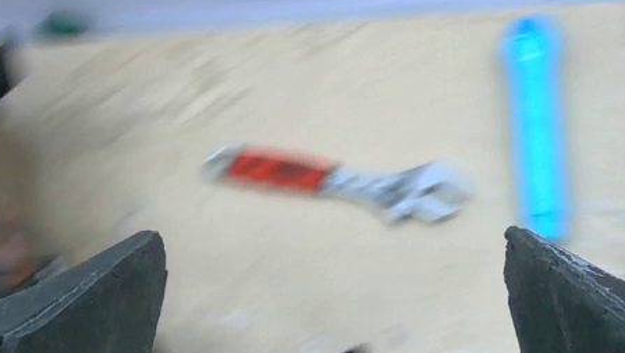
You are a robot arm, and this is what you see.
Can you tell if the point at column 397, row 321 is closer to the camera than the point at column 455, row 122?
(A) Yes (B) No
A
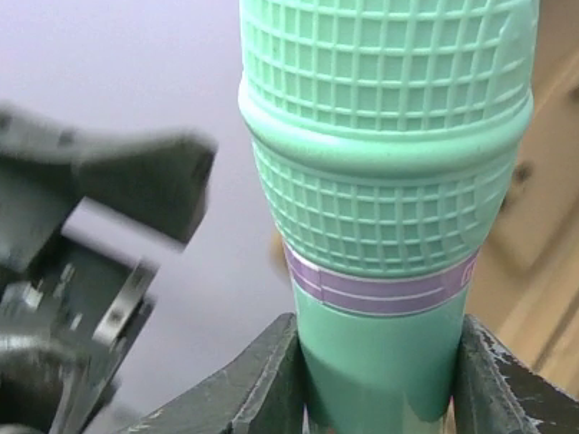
Can you tell if the point at column 129, row 76 is closer to the camera than the point at column 338, row 401?
(A) No (B) Yes
A
